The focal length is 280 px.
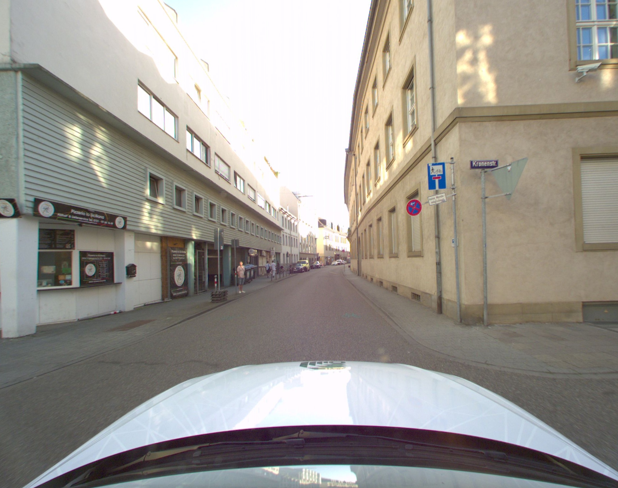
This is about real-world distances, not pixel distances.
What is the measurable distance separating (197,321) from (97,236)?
16.1 ft

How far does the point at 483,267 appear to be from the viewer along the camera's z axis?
20.2 ft

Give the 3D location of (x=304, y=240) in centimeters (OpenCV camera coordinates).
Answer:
(-92, -63, 6386)

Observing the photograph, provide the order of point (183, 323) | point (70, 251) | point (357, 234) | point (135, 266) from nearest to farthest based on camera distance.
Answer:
point (183, 323) < point (70, 251) < point (135, 266) < point (357, 234)

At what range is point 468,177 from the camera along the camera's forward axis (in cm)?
651

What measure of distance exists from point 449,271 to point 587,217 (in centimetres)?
335

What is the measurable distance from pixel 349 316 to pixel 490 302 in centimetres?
357

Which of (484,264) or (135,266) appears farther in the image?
(135,266)

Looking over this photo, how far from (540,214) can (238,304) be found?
9.90 metres

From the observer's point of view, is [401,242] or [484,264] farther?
[401,242]

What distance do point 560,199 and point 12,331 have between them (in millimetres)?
13320

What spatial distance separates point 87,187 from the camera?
8.67 m

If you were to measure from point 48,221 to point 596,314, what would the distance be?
1433 centimetres

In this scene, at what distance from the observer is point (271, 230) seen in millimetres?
35511

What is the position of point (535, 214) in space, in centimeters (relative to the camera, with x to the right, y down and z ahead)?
(531, -68, 638)

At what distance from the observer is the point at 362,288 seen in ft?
49.0

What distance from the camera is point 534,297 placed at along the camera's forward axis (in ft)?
20.6

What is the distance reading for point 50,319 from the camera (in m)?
8.37

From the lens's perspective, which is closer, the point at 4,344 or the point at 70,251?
the point at 4,344

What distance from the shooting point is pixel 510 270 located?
6.32 metres

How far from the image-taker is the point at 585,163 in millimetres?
6545

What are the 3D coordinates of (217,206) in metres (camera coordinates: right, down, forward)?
(-5.90, -2.34, 18.47)

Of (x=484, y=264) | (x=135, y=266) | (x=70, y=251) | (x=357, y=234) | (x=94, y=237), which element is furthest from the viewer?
(x=357, y=234)
